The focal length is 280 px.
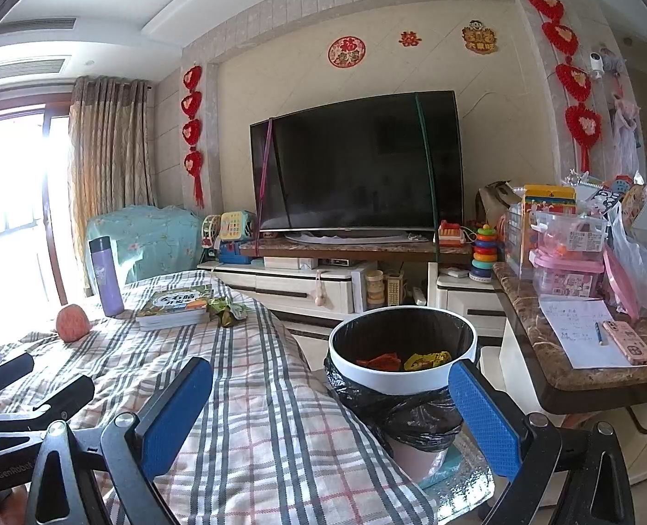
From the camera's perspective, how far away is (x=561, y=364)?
0.302m

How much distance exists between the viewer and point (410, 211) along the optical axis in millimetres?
1350

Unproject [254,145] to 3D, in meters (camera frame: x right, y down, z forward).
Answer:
(-0.432, -0.732, 1.635)

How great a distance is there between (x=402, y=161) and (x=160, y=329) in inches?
48.86

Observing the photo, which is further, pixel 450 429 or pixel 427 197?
pixel 427 197

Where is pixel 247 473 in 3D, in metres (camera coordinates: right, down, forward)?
(-0.068, 0.185, 0.193)

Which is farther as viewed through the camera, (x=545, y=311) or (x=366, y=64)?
(x=366, y=64)

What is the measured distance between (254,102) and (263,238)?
1.036 m

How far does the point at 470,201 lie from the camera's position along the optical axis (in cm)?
136.7

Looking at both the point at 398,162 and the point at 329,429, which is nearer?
the point at 329,429

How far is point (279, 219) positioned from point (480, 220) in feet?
3.787

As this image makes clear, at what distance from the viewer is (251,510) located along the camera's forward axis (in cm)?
15.4

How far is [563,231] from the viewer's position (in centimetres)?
46.8

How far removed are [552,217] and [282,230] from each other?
4.838 ft

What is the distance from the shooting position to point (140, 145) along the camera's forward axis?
2.214 metres

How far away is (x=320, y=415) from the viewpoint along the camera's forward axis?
0.861ft

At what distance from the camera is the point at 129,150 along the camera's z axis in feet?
6.889

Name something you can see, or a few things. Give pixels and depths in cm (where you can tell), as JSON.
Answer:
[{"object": "purple flask", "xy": [106, 277], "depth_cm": 55.3}, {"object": "green crumpled wrapper", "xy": [231, 309], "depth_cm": 50.7}, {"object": "apple", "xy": [74, 323]}, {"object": "plaid-covered table", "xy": [254, 399], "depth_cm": 29.5}, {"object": "cluttered marble counter", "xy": [599, 367]}, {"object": "TV stand", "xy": [323, 279], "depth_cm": 142.9}]
